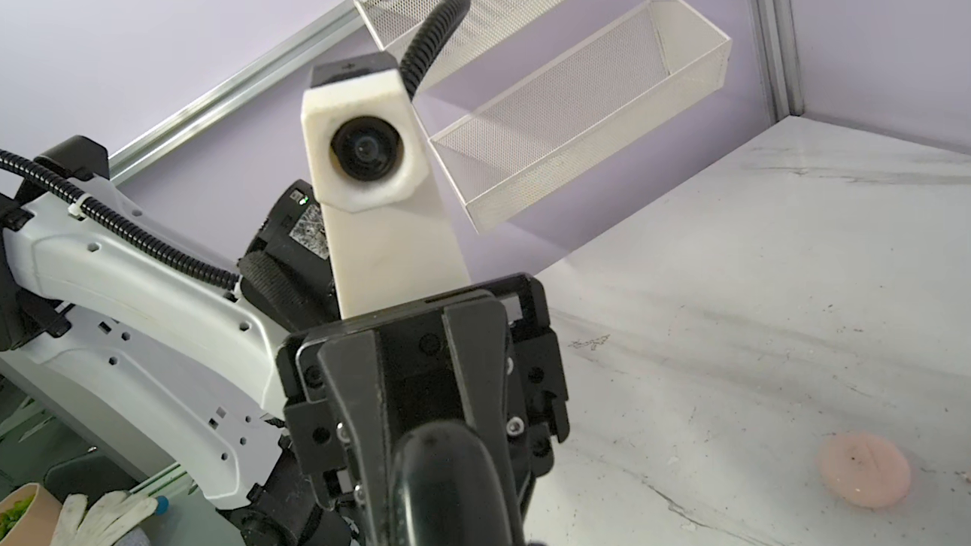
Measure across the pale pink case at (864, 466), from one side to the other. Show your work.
Real size ≈ 5.2 cm
Edge pixels: (864, 433), (864, 508)
Size in the image = 508 − 433 = 75 px
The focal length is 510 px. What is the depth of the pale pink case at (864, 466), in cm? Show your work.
Distance = focal length × real size ÷ size in the image = 510 × 5.2 ÷ 75 = 35.4 cm
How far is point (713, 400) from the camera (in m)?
0.45
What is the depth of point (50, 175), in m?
0.31
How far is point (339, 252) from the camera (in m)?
0.17
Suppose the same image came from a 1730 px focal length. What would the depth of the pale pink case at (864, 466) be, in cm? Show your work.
Distance = focal length × real size ÷ size in the image = 1730 × 5.2 ÷ 75 = 119.9 cm
